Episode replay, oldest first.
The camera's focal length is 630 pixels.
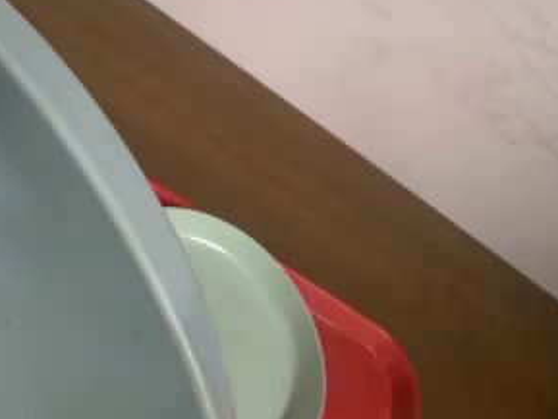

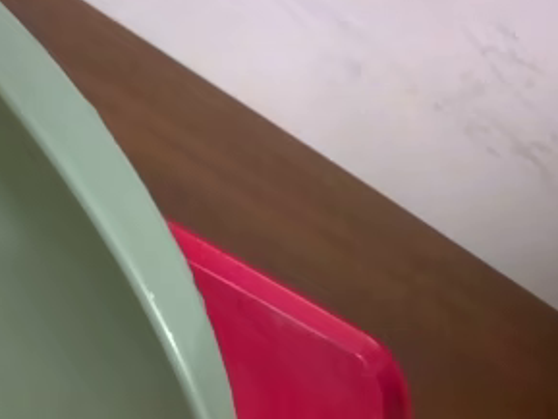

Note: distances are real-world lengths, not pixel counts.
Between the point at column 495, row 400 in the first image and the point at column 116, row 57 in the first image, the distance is 0.46 m.
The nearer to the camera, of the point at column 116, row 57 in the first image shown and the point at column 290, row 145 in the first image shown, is the point at column 116, row 57 in the first image shown.
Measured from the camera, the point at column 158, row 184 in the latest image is 0.50 m away.
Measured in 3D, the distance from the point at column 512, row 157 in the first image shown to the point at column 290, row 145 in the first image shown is 0.23 m.
